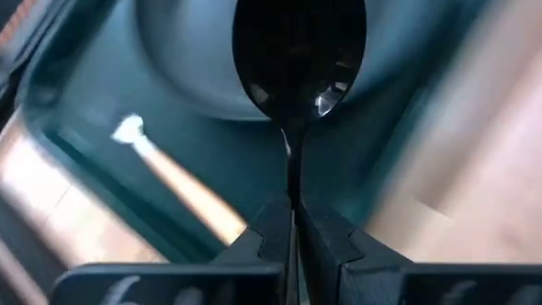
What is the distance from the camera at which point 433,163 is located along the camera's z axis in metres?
0.22

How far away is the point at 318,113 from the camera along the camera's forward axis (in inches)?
4.21

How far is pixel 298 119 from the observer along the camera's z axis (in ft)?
0.35

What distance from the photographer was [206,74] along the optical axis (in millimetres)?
261

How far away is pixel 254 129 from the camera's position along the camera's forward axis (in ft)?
0.83

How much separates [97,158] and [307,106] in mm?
252

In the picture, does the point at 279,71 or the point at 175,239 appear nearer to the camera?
the point at 279,71

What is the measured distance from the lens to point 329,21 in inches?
4.02

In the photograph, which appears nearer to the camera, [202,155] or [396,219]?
[396,219]

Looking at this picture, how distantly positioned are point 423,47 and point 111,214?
0.30 metres

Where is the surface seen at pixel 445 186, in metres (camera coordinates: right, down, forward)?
(0.126, 0.025, 0.215)

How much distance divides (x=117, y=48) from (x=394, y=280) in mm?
342

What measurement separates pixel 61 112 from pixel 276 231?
327 mm

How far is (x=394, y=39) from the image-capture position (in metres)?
0.23

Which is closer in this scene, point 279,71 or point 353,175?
point 279,71

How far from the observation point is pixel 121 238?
0.27m

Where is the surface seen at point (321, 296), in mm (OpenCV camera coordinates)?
(12, 35, 73)
